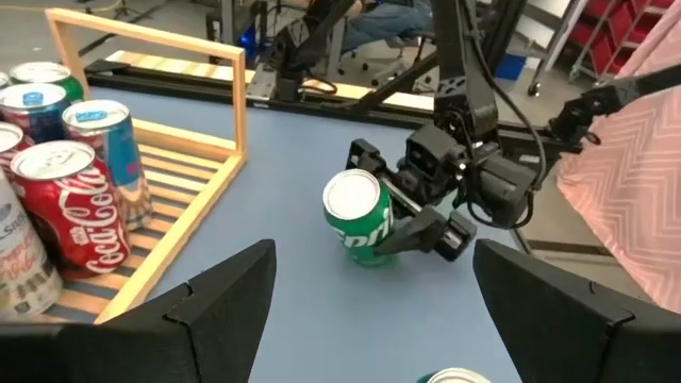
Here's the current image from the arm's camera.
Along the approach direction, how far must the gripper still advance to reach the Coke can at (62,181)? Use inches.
Roughly 6.3 inches.
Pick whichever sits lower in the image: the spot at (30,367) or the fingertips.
The spot at (30,367).
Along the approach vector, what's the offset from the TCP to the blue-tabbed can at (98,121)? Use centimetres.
Roughly 22.0 centimetres.
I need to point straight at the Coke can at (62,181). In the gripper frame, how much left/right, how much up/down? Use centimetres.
Left by 23.3 centimetres and down by 2.7 centimetres.
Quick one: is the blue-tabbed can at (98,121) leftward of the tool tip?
Yep.
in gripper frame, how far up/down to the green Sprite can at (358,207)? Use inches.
Down by 2.8 inches.
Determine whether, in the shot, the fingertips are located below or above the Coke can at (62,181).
Below.
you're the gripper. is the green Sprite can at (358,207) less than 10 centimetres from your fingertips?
Nope.
